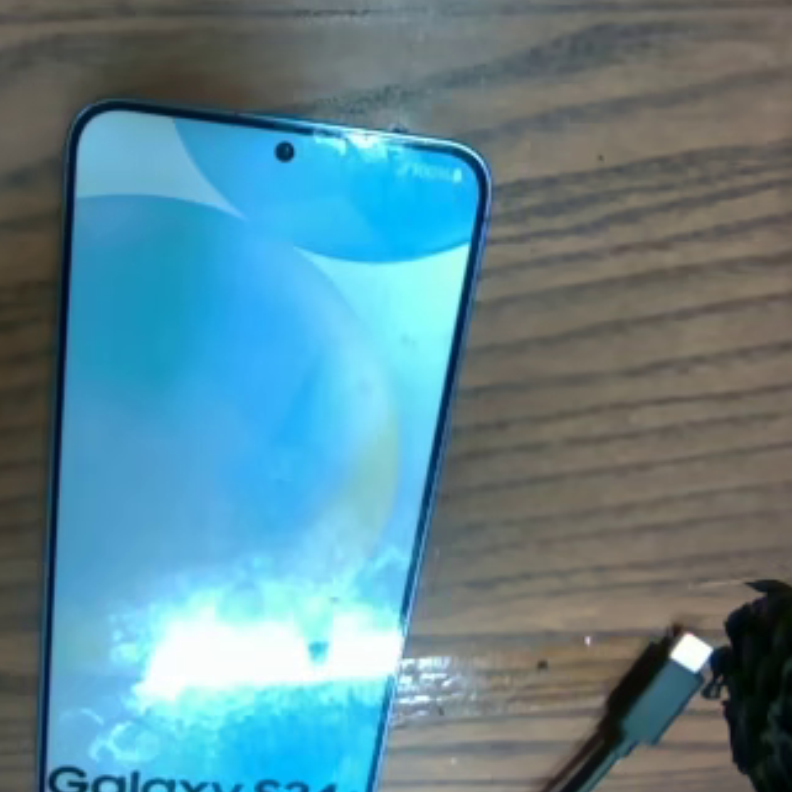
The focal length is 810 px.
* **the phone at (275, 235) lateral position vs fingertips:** left by 3mm
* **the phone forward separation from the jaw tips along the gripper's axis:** 69mm
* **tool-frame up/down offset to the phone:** up by 31mm
